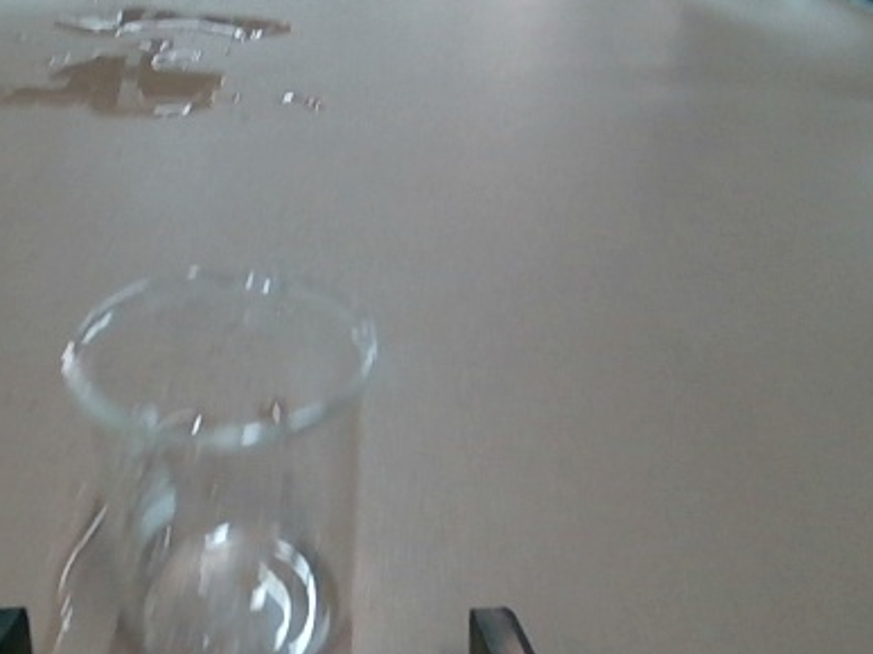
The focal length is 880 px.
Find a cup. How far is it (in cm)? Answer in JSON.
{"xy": [217, 382], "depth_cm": 23.7}
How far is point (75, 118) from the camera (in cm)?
42.2
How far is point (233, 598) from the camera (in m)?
0.175
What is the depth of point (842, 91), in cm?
45.4
